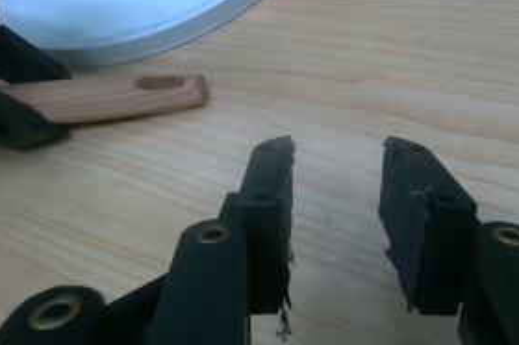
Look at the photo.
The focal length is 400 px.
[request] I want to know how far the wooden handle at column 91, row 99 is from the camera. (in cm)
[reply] 18.3 centimetres
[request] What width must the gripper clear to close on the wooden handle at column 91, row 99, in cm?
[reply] 1.9 centimetres
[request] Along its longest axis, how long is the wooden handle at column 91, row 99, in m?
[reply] 0.080 metres
